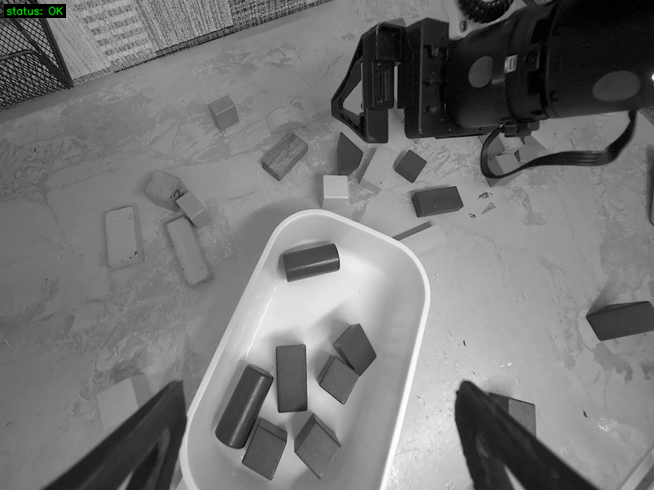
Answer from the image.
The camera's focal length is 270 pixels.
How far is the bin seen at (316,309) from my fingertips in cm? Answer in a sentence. From the end effector fingertips to the bin seen at (316,309) it is 21.1 centimeters.
